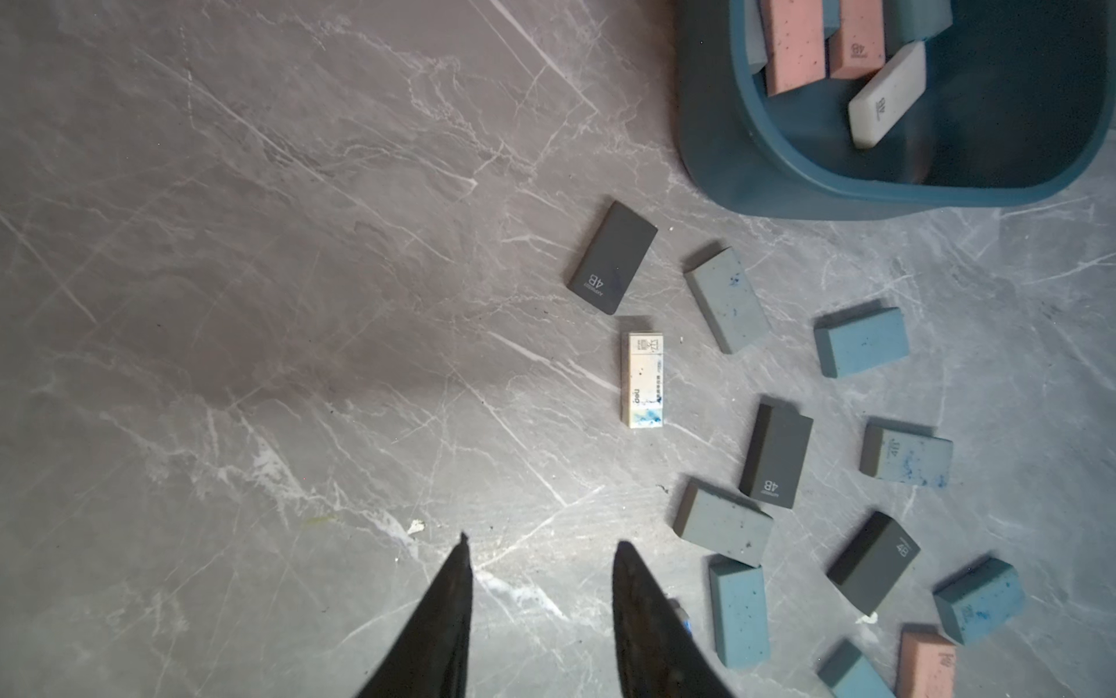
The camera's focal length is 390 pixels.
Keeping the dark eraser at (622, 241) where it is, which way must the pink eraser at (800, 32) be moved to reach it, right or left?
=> Left.
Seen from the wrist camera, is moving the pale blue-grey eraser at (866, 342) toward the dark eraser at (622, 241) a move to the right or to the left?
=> Left.
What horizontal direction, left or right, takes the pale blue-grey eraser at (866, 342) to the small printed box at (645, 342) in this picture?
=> Left.
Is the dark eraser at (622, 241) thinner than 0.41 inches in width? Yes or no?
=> No.
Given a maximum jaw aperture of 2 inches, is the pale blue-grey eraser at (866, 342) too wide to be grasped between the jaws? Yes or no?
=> No.
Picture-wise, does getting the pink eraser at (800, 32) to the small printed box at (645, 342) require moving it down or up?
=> Down.
